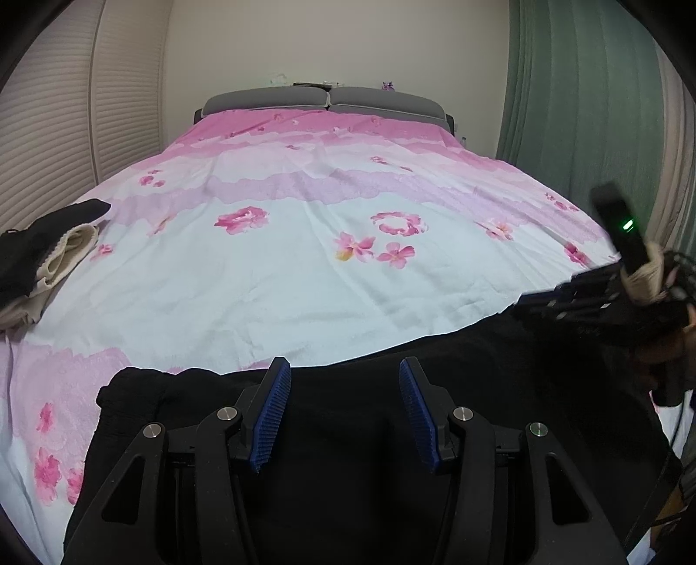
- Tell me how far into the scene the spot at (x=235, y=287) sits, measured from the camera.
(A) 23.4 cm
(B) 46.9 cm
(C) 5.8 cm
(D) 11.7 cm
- A
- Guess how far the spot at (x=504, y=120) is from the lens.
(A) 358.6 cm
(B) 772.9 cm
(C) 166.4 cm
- C
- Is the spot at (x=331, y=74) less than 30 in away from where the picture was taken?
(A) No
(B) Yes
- A
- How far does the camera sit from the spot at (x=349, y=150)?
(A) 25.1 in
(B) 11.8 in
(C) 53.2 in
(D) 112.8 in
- A
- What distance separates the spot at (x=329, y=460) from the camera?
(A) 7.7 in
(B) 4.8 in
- B
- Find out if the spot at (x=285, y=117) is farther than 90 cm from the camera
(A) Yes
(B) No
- A
